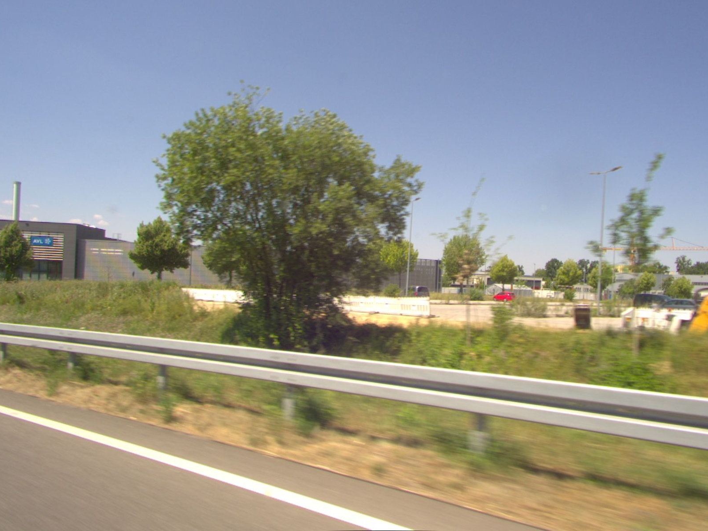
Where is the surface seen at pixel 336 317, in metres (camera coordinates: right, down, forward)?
(-0.53, 1.53, 13.22)

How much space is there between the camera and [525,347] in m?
11.3

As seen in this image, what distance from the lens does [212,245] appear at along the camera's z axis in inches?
495

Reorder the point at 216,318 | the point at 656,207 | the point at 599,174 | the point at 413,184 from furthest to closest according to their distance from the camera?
the point at 599,174, the point at 216,318, the point at 413,184, the point at 656,207

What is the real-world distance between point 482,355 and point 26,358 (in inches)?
395

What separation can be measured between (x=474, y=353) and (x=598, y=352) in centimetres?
311

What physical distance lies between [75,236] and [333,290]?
270ft

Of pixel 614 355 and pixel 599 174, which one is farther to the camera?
pixel 599 174

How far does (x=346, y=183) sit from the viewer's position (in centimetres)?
1347

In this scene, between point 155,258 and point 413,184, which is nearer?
point 413,184

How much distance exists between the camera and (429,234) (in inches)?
499

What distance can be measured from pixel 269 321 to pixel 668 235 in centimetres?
1121

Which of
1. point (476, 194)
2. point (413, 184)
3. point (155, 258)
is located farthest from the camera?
point (155, 258)

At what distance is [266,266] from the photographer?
14.6 meters

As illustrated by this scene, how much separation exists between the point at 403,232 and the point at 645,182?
21.6ft

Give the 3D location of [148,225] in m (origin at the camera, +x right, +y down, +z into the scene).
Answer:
(-29.59, -5.59, 64.95)

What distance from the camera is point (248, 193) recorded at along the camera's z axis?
14.4 metres

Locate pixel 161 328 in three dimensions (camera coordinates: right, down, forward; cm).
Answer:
(-784, 250, 1826)

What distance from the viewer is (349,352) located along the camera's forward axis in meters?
13.7

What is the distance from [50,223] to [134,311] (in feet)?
247

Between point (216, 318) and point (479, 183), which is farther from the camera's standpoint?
point (216, 318)

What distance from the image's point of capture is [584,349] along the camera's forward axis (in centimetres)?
1049

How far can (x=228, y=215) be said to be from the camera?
46.6ft
